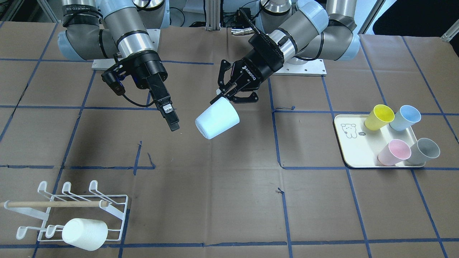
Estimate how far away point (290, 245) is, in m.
0.74
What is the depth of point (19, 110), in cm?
93.6
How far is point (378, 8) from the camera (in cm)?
176.6
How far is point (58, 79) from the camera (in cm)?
100.9
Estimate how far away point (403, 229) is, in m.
0.78
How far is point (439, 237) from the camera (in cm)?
77.6
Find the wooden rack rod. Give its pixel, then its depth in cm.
(99, 203), 60.9 cm
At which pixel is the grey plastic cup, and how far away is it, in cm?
(425, 148), 87.6 cm
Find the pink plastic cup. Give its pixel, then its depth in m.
(397, 151), 0.876 m
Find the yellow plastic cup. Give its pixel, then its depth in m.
(382, 115), 0.938 m
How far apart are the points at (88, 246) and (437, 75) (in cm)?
148.5
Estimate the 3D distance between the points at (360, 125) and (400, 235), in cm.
39.6
